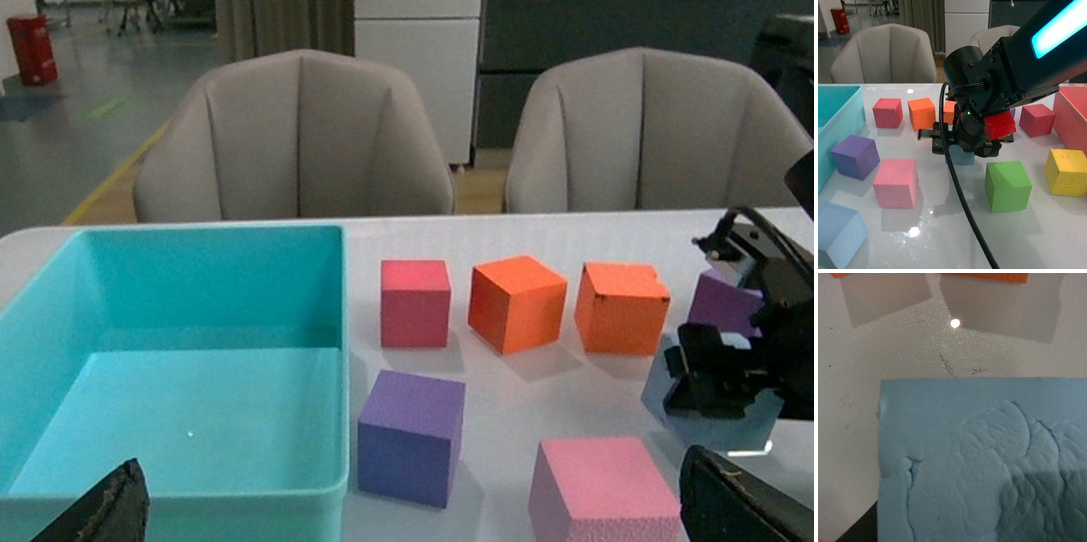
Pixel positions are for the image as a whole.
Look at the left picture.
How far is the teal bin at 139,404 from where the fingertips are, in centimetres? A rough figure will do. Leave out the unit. 45
